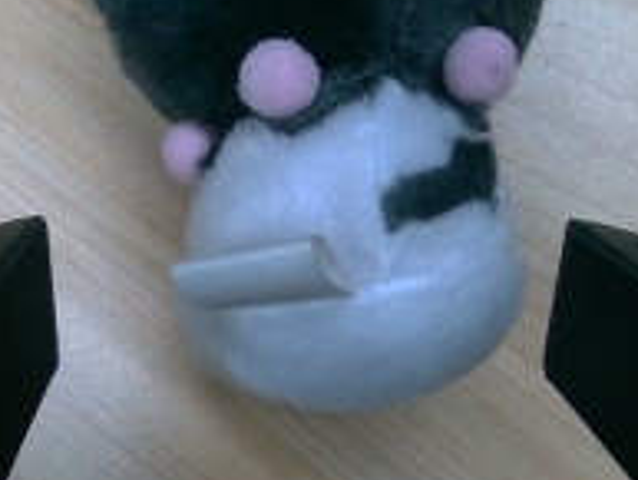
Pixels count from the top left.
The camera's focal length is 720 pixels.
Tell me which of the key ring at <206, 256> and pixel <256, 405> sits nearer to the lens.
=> no key ring visible
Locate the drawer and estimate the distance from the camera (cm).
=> can't see any drawer
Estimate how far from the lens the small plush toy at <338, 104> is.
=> 9.6 cm
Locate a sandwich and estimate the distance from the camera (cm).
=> not in view
